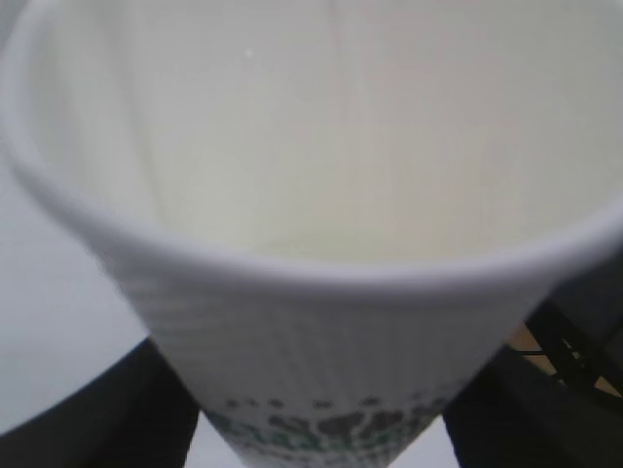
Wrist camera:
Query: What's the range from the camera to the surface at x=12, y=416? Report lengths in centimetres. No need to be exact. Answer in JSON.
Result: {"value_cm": 32}
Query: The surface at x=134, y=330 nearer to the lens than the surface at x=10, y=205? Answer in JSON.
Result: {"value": true}
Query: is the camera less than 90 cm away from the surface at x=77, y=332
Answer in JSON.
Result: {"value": true}
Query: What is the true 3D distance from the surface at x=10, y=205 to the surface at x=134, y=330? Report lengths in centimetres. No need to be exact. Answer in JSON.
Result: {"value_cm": 25}
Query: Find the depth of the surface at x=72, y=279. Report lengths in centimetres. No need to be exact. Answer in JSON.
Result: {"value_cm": 42}
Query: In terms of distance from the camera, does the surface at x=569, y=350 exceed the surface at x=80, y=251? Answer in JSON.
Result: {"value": false}
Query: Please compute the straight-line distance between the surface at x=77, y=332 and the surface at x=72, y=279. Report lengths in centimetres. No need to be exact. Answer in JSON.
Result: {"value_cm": 6}
